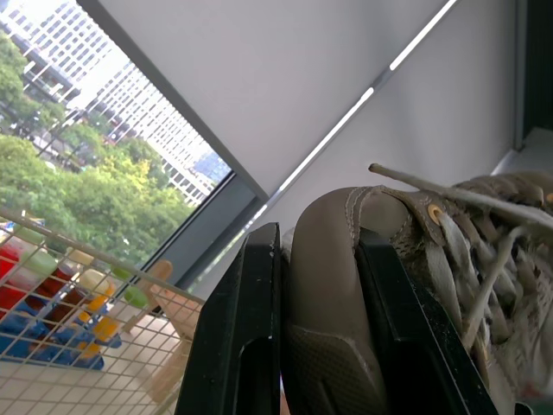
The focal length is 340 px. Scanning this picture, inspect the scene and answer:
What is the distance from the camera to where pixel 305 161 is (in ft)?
3.634

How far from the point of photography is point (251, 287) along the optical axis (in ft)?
0.219

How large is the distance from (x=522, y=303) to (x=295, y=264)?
0.303ft

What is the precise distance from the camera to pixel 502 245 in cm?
11.6

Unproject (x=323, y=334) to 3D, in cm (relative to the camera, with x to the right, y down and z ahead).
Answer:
(0.8, 2.3, 6.1)

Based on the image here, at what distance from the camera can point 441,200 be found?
0.112 m

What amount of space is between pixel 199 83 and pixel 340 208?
2.665 feet

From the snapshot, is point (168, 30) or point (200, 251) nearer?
point (168, 30)

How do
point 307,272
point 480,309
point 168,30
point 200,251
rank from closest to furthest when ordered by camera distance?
point 307,272
point 480,309
point 168,30
point 200,251

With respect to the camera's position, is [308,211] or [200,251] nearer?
[308,211]

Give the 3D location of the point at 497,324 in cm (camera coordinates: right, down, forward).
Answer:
(7.1, 3.8, 10.9)

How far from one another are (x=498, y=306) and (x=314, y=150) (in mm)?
1024

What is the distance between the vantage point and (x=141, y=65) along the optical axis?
2.381 ft

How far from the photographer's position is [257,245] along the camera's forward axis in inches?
3.13

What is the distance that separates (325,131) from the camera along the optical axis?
3.612 feet

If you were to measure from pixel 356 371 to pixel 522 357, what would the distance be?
8.8 cm

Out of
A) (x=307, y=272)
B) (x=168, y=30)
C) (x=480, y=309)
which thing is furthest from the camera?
(x=168, y=30)

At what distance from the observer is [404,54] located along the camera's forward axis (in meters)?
1.140

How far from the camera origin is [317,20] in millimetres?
901

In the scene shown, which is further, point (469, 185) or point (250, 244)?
point (469, 185)

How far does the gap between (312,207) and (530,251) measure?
3.67 inches

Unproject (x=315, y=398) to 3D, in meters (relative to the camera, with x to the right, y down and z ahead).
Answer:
(0.007, 0.035, 0.061)

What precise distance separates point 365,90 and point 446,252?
111.8 cm
